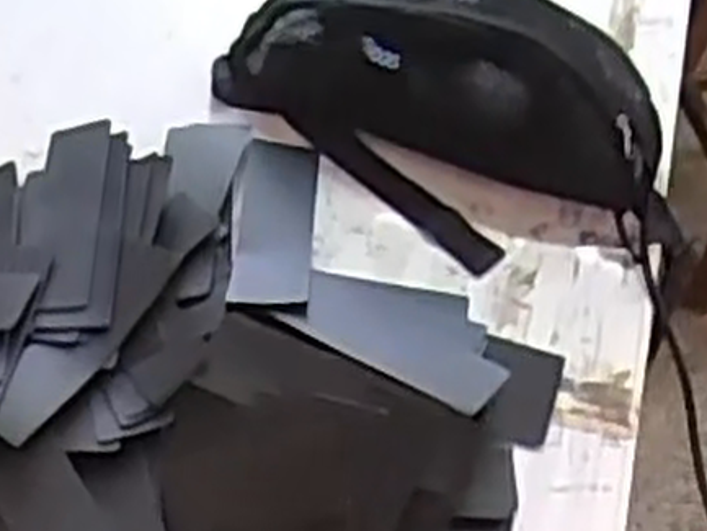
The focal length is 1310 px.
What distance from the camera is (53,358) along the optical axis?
0.744 m

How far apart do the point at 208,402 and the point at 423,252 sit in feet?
0.620

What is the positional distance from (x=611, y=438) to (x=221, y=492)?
22.6 centimetres

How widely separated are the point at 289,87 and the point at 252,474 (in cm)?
28.8

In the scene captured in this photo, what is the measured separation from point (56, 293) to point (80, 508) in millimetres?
132

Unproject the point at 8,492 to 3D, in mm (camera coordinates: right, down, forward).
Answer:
(-188, 124, 701)

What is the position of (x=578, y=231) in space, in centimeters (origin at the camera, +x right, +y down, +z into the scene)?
(14.0, -2.2, 84.7)

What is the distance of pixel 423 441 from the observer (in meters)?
0.711

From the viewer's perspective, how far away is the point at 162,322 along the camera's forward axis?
2.533 ft

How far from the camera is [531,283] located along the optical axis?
32.45 inches

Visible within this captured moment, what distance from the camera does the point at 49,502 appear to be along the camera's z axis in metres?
0.702

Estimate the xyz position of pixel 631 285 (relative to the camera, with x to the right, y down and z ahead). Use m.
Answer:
(0.166, 0.011, 0.818)

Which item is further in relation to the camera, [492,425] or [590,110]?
[590,110]

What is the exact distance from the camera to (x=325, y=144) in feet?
2.888

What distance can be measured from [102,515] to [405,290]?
0.760 ft

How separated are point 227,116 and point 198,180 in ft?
0.212

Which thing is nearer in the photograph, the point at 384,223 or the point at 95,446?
the point at 95,446

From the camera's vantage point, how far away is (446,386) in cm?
73.9

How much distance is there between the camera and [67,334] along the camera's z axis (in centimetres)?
75.2

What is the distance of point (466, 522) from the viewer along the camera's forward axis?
0.721 meters
